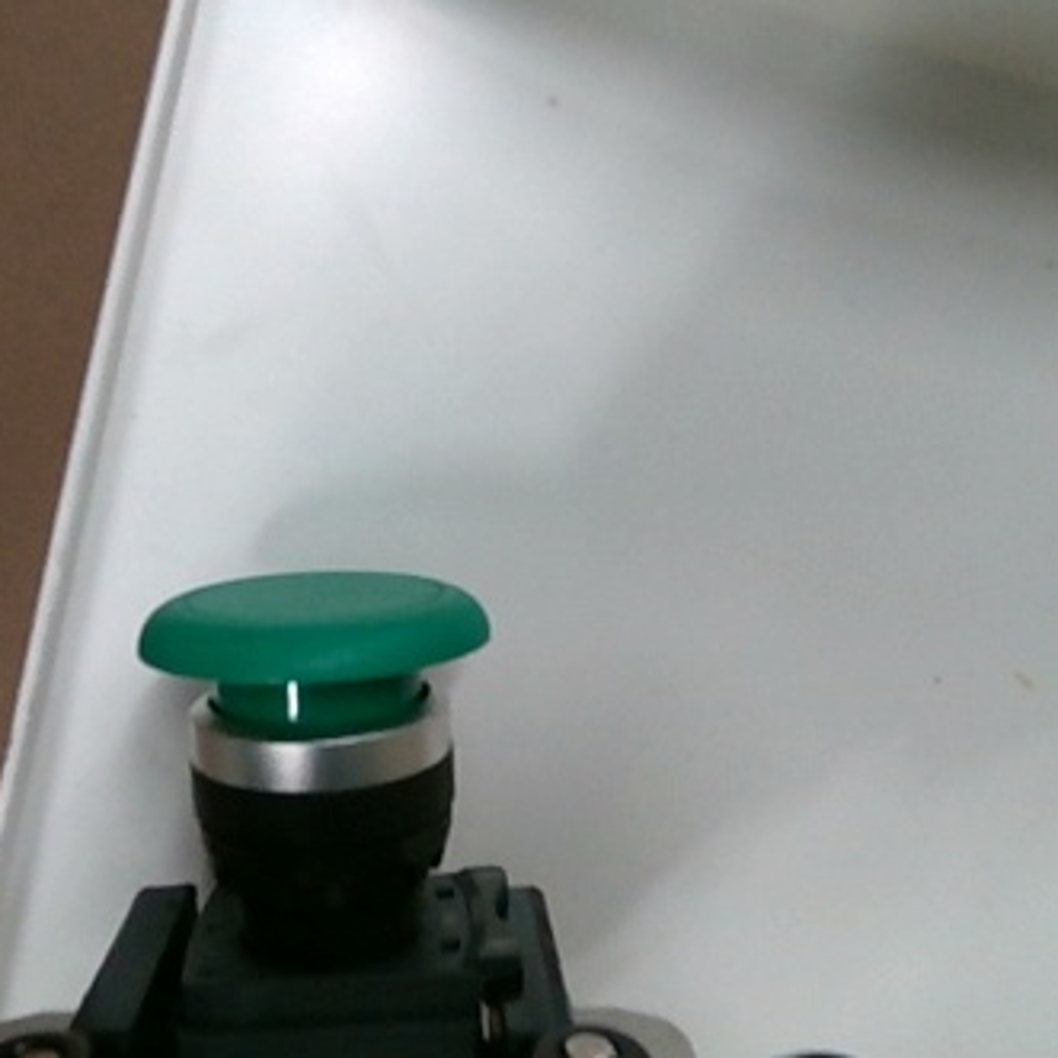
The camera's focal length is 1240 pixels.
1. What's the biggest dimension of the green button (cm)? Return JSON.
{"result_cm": 3.4}
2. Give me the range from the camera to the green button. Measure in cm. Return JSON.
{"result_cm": 12.7}
